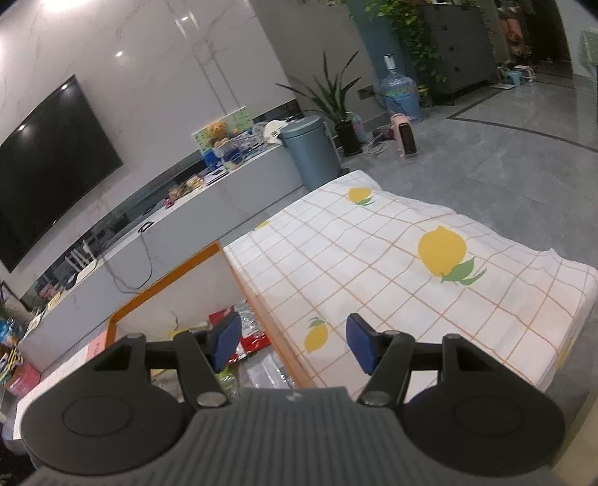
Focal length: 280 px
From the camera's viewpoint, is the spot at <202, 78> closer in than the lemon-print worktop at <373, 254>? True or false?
False
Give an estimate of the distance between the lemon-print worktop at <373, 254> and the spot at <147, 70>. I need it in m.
1.7 m
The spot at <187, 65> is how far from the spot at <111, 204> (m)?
1.0 m
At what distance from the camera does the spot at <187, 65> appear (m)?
1.3 m
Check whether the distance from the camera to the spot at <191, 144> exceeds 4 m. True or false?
False
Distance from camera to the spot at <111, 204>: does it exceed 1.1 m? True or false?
True
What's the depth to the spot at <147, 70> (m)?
1.2 m
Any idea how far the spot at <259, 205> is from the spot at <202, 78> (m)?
0.9 m
